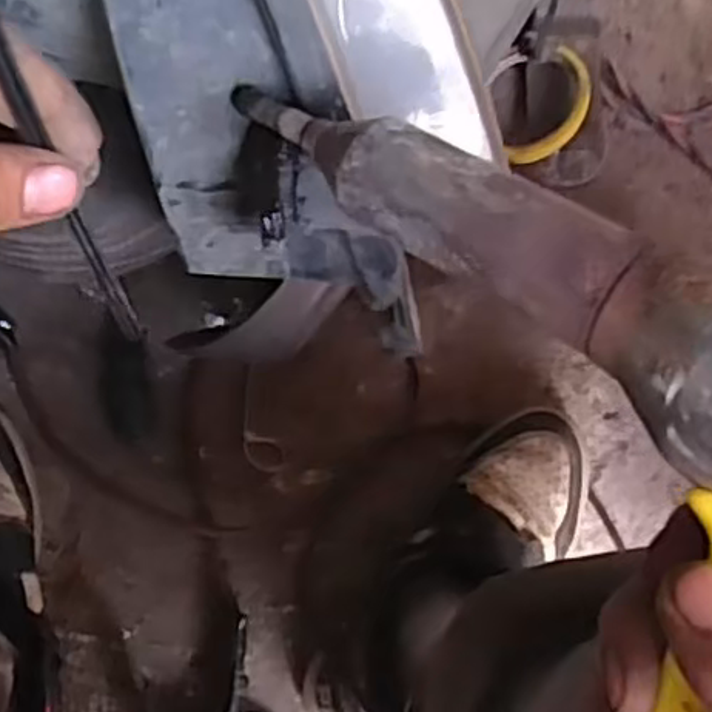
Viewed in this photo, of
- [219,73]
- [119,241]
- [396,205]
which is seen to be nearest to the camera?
[396,205]

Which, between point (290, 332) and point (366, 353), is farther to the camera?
point (366, 353)

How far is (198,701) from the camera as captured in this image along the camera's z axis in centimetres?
66.3

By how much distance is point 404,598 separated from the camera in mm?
609

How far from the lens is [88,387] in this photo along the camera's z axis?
2.254ft

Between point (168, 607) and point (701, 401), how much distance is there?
1.751 ft

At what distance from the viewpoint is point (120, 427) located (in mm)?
676

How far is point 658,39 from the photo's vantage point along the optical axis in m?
0.800

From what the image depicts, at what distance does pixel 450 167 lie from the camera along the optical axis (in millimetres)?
257

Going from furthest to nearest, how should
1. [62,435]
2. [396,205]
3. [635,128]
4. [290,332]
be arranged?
[635,128]
[62,435]
[290,332]
[396,205]

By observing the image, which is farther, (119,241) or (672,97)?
(672,97)

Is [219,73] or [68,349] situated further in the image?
[68,349]

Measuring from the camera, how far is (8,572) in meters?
0.601

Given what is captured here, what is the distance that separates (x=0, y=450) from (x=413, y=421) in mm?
300

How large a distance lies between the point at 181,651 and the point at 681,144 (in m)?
0.548

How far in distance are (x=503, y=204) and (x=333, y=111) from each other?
0.089 m

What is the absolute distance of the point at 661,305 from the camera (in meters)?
0.220

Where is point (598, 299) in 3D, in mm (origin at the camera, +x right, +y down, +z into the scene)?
(56, -13, 231)

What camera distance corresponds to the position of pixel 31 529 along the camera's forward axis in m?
0.634

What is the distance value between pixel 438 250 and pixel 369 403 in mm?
448

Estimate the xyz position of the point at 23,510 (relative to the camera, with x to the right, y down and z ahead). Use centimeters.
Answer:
(-22.6, 10.6, 62.6)

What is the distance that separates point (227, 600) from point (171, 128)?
17.09 inches

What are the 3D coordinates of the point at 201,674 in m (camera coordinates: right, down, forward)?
(-0.111, 0.225, 0.667)
